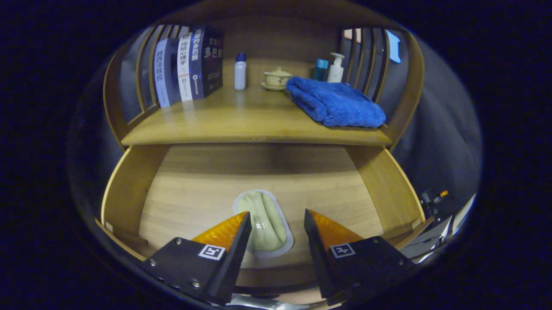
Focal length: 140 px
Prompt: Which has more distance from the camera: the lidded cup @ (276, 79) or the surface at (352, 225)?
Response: It would be the lidded cup @ (276, 79).

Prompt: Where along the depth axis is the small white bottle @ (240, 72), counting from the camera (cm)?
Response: I'd estimate 29.2 cm.

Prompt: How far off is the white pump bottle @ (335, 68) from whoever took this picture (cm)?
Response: The white pump bottle @ (335, 68) sits about 30.7 cm away.

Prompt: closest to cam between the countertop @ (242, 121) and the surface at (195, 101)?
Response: The countertop @ (242, 121), it seems.

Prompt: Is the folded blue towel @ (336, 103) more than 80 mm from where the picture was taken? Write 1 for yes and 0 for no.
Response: 1

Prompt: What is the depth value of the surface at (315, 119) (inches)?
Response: Around 8.4 in.

